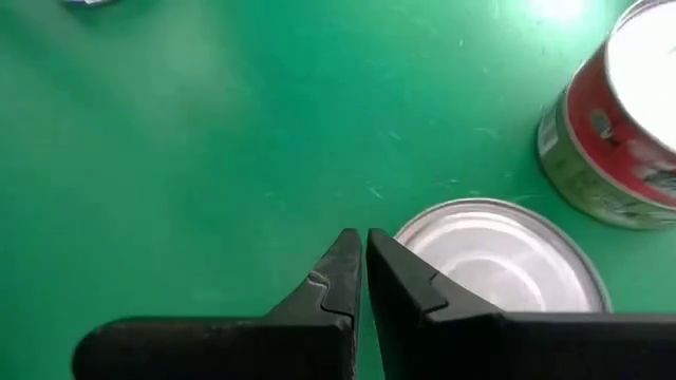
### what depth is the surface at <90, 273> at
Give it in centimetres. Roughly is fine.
Approximately 18 centimetres.

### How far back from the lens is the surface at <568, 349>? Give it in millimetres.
The depth is 36 millimetres.

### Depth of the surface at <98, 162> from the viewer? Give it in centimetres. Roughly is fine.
The depth is 21 centimetres.

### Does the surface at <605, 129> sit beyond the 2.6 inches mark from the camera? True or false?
True

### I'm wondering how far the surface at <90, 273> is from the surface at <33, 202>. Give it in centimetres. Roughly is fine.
6 centimetres

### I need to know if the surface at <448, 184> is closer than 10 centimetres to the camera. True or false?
False

